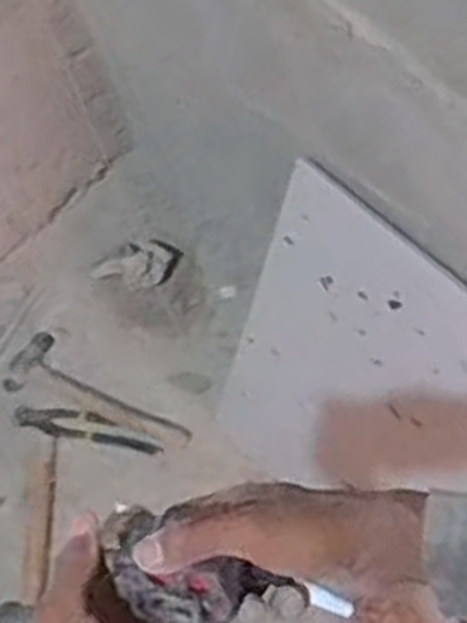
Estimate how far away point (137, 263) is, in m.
1.539
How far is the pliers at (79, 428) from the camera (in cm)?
155.1
